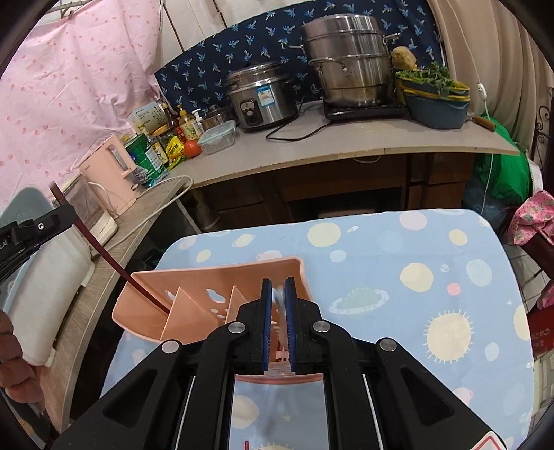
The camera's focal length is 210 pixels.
front-most of point (310, 243), point (399, 376): Point (399, 376).
farther object (point (313, 322) | point (205, 203)): Point (205, 203).
distance from camera to point (146, 189): 65.4 centimetres.
point (177, 150) observed depth: 83.2 centimetres.
depth to point (402, 81): 43.2 centimetres.
